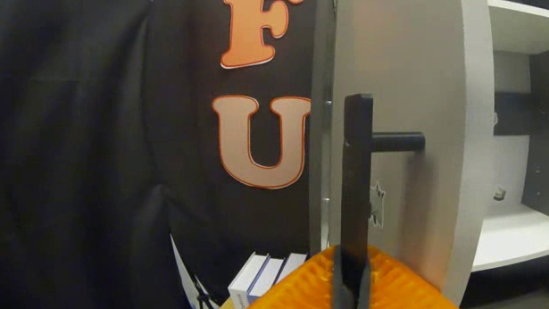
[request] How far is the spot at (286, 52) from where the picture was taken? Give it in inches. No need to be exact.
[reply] ~26in.
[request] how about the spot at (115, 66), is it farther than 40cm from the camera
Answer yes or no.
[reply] Yes.
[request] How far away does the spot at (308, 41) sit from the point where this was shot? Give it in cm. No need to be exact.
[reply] ~65cm.
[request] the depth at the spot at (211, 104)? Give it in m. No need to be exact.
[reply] ~0.74m.
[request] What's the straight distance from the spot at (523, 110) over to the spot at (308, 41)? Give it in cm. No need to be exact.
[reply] ~54cm.
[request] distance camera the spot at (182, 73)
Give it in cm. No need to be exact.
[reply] ~74cm.
